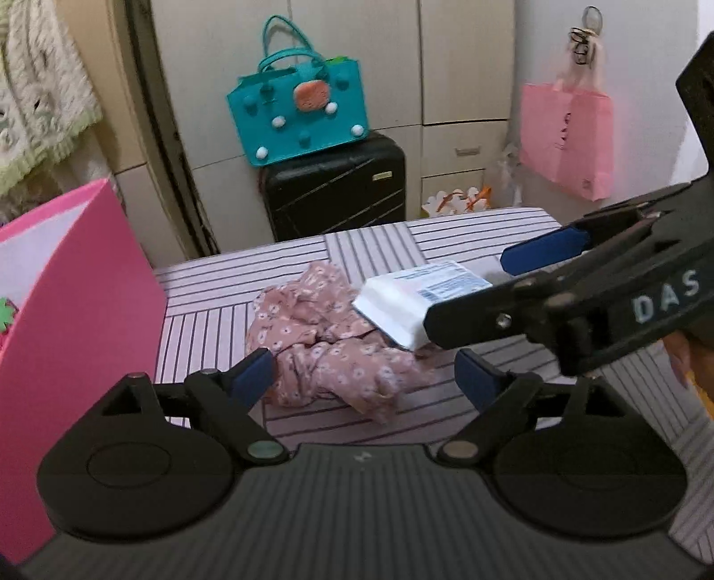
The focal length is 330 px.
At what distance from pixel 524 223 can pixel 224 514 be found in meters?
0.319

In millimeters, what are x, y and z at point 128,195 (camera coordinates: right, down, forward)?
(-792, -275, 917)

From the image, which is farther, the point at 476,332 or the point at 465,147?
the point at 465,147

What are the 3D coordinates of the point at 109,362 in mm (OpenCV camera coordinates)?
(-133, 46, 135)

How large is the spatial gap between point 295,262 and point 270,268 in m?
0.021

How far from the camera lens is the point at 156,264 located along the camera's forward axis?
1.107 meters

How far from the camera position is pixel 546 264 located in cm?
17.2

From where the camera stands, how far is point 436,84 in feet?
2.856

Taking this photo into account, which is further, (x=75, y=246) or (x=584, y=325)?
(x=75, y=246)

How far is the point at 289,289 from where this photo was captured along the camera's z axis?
0.174 m

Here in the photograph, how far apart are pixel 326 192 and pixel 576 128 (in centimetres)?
65.1

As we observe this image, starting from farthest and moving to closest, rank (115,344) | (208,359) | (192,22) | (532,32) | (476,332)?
(532,32), (192,22), (208,359), (115,344), (476,332)

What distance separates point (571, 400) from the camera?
7.2cm

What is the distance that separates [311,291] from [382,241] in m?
0.115

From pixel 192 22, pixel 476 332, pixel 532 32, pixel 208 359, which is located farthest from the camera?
pixel 532 32

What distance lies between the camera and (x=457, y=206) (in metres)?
1.135

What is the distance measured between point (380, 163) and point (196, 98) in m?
0.521

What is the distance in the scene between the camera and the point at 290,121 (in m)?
0.676

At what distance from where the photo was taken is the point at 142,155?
851 mm

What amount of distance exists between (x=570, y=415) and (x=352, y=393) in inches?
3.69

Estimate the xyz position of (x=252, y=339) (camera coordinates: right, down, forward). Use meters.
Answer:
(-0.056, 0.033, 0.167)

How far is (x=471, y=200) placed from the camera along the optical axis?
1.083m
